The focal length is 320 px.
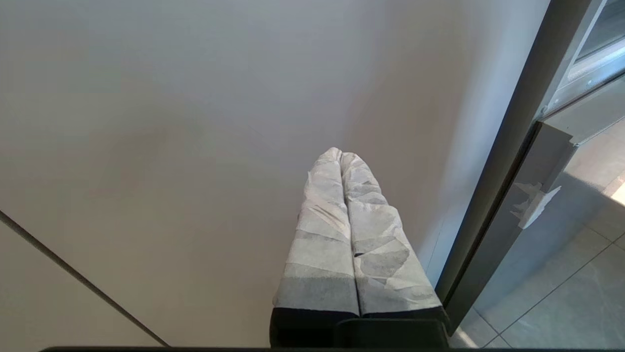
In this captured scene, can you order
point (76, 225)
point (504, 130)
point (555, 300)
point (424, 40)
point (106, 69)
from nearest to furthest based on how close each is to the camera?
point (106, 69)
point (76, 225)
point (424, 40)
point (504, 130)
point (555, 300)

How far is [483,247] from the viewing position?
66.3 cm

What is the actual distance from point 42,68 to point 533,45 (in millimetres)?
512

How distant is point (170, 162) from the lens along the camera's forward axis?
0.750 ft

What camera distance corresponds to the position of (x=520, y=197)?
21.14 inches

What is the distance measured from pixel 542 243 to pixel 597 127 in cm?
43.7

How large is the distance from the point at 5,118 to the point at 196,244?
0.168 m

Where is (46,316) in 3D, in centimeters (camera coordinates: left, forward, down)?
(21.5, 25.6, 11.4)

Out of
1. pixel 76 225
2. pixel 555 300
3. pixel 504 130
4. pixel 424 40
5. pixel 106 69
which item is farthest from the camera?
pixel 555 300

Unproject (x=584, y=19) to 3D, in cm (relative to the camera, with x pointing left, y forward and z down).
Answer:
(-31.4, 37.2, -18.1)

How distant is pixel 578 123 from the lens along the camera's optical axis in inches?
17.91

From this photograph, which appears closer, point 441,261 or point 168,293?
point 168,293

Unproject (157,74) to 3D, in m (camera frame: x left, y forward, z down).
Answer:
(0.091, 0.189, -0.060)

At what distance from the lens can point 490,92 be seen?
39.7 cm

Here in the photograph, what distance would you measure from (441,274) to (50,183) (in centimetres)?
84.7

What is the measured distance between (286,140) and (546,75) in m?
0.383

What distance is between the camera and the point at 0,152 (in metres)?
0.172

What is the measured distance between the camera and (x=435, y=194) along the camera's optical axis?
495 mm

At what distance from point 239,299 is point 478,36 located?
392 millimetres

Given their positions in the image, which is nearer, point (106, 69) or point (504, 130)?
point (106, 69)

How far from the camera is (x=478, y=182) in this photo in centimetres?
60.1

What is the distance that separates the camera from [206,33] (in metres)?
0.189

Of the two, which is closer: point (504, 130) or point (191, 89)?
point (191, 89)
